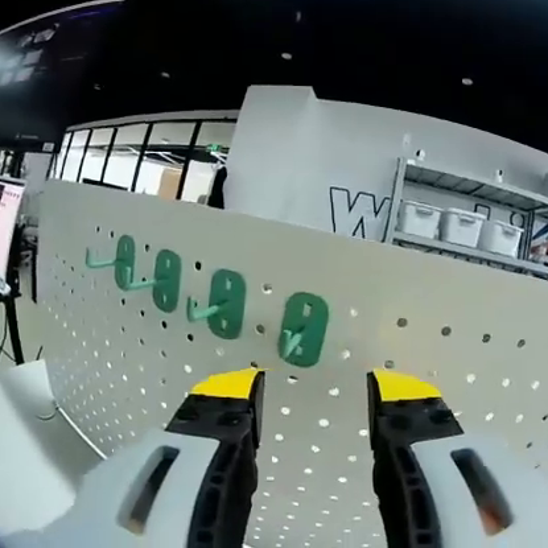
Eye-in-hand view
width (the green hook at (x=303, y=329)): 2.5 cm.
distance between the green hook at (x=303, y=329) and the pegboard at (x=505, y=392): 13.4 cm.
